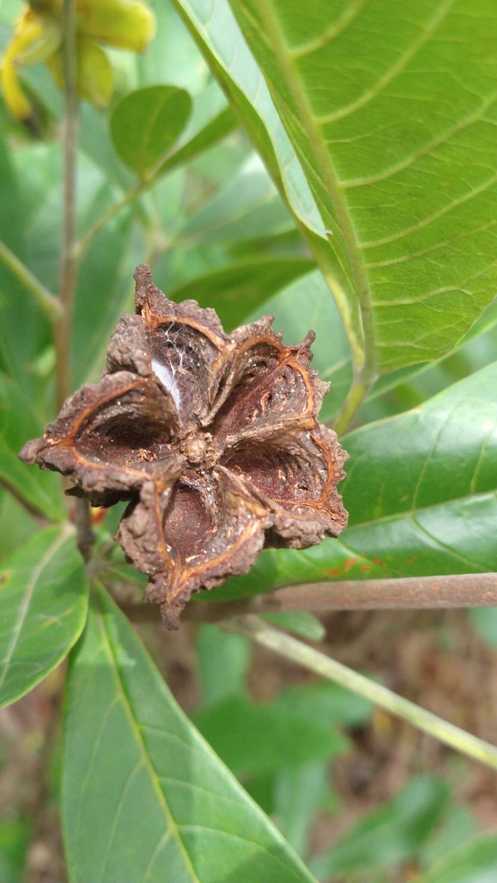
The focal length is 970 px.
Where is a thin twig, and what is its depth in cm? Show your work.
Pixel: (110, 216)
Edge pixels: (75, 252), (146, 180)
Size in the image = sqrt((146 - 75)**2 + (252 - 180)**2) = 101 px
Real size ~ 2.3 cm
Depth = focal length * real size / size in the image = 970 * 2.3 / 101 = 22.1 cm
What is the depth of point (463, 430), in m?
0.17
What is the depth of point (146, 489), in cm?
14.4
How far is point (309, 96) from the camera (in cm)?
13.0
